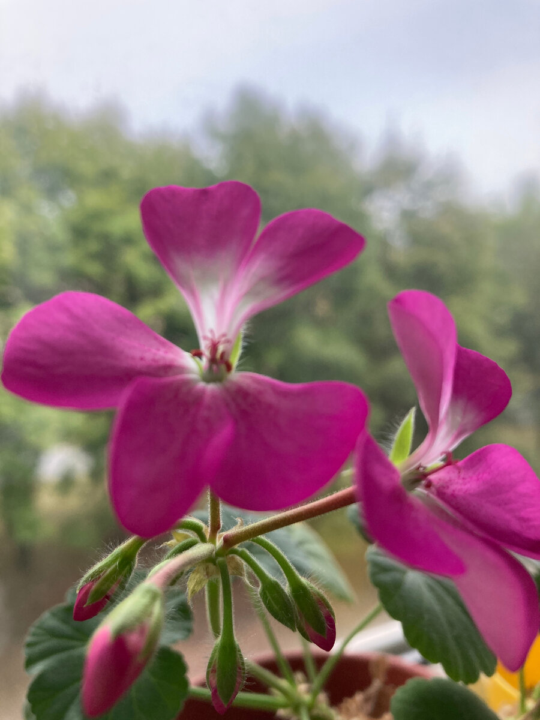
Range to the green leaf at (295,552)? 17.3 cm
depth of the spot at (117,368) 11.2 cm
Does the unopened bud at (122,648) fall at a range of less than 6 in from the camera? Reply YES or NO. YES
